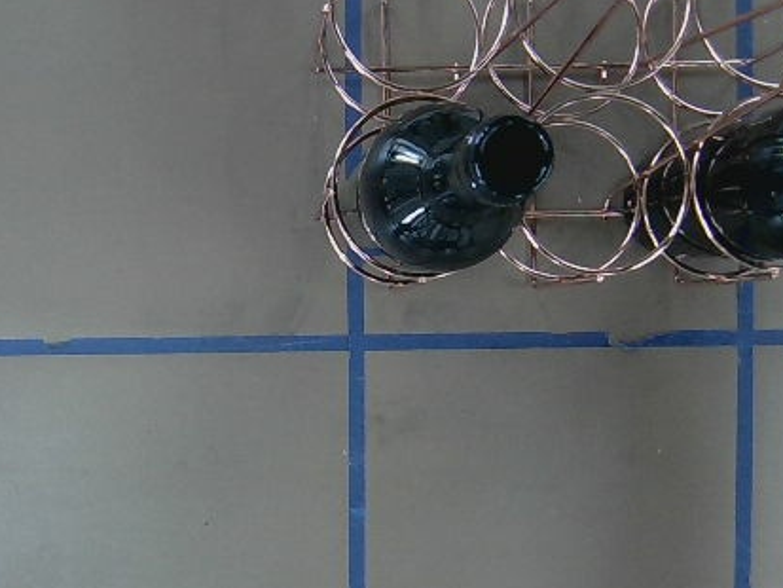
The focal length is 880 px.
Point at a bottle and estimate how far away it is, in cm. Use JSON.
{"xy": [463, 164], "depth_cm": 28.7}
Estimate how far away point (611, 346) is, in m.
0.535
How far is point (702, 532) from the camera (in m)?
0.540
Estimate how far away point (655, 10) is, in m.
0.528
